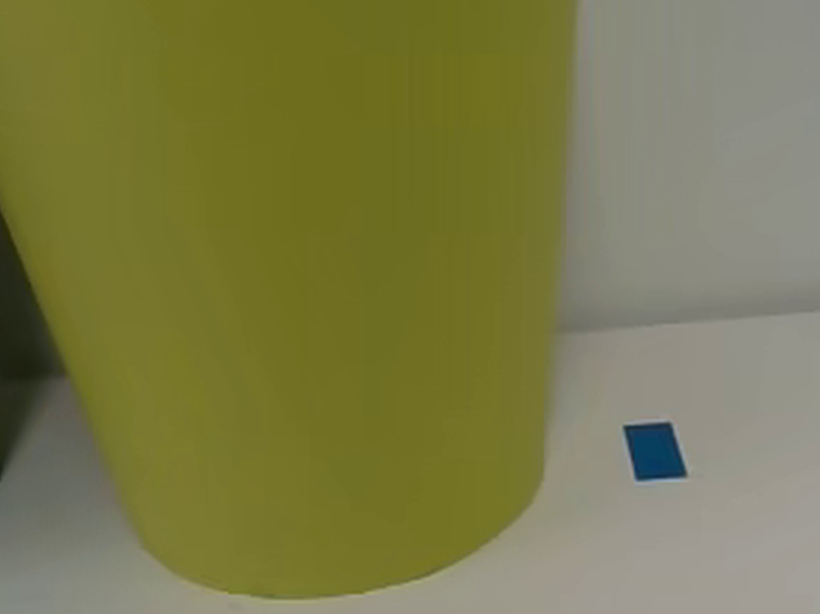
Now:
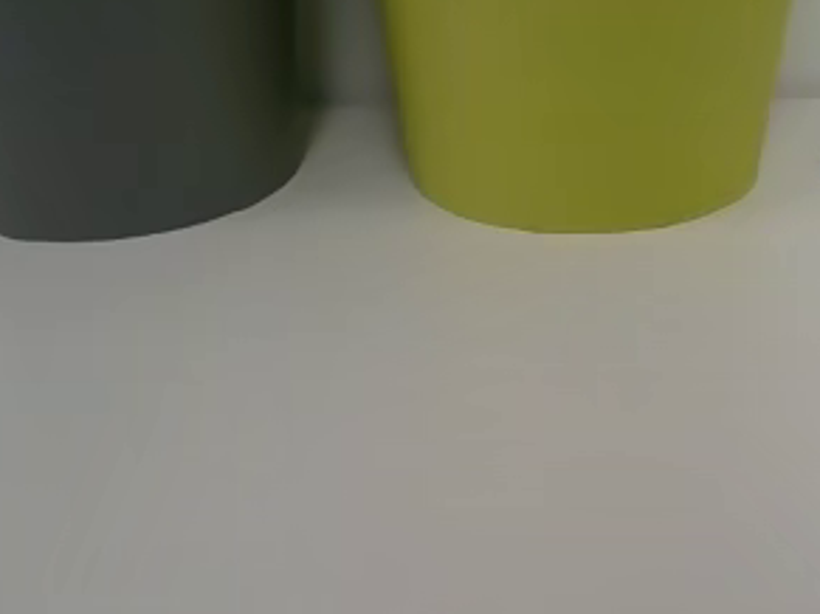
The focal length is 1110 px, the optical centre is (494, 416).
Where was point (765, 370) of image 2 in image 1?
out of view
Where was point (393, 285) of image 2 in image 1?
out of view
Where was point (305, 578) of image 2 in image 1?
out of view
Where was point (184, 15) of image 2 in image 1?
out of view
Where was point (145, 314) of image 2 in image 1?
out of view
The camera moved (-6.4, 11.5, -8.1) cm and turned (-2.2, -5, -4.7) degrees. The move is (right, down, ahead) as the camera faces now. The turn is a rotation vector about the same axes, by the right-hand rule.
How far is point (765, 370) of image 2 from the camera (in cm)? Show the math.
Match in image 1: out of view, so can't triangulate
Depth ≈ 35.5 cm
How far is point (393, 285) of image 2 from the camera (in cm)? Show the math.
Match in image 1: out of view, so can't triangulate
Depth ≈ 41.4 cm
